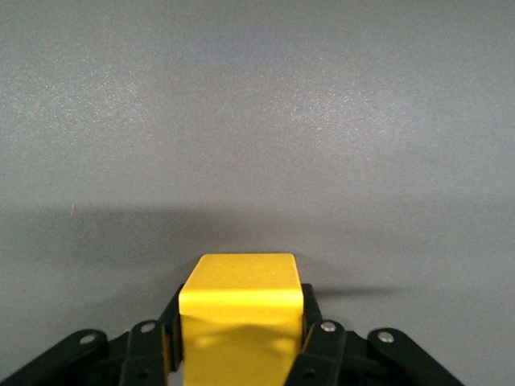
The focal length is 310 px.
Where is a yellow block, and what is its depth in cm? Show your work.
Location: (242, 301)
Opposite edges: (181, 319), (301, 319)
Size in the image = 301 − 181 = 120 px
True size ≈ 4.8 cm
Depth = focal length × true size / size in the image = 310 × 4.8 / 120 = 12.4 cm
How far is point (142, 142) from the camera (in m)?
0.163
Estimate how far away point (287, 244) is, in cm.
17.2
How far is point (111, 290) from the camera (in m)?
0.171
